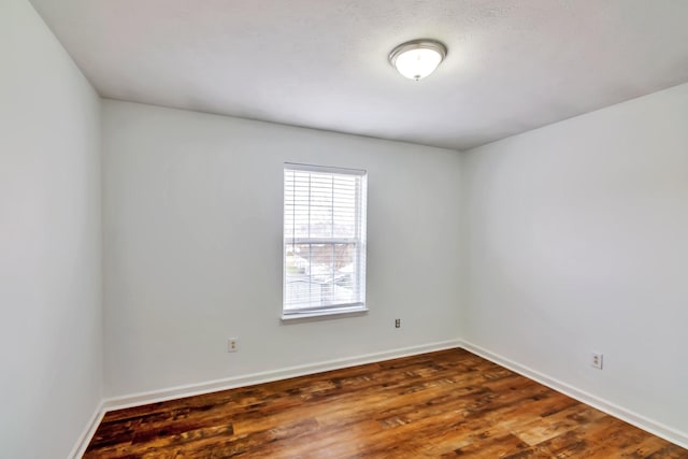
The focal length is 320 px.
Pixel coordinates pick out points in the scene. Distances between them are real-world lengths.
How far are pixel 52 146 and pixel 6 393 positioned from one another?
1.19m

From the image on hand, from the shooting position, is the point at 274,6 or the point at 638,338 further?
the point at 638,338

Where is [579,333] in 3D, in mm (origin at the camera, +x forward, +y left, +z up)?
(2811, -2044, -903)

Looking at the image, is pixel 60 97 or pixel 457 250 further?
pixel 457 250

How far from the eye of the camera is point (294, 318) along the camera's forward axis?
314cm

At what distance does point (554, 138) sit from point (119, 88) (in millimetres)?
3648

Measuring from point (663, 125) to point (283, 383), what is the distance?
3.64m

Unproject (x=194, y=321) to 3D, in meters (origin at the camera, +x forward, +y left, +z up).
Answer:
(2.79, 1.29, -0.80)

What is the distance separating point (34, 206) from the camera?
1.55 m

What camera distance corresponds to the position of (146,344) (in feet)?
8.67

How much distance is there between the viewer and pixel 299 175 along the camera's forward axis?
3246 millimetres

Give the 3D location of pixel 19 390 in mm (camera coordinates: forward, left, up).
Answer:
(1403, 1402, -697)

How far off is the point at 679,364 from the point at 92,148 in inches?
173

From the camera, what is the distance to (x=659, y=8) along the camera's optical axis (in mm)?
1475

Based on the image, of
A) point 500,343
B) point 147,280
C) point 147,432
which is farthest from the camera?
point 500,343

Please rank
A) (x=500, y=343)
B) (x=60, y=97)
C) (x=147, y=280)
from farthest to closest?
1. (x=500, y=343)
2. (x=147, y=280)
3. (x=60, y=97)

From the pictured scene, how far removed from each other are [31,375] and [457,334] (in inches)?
154

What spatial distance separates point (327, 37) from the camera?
5.68 feet

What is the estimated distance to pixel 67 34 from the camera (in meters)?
1.73

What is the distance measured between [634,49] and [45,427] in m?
3.70

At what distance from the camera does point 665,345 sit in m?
2.30

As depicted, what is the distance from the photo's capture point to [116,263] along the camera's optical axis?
2559 millimetres

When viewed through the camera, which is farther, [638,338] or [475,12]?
[638,338]
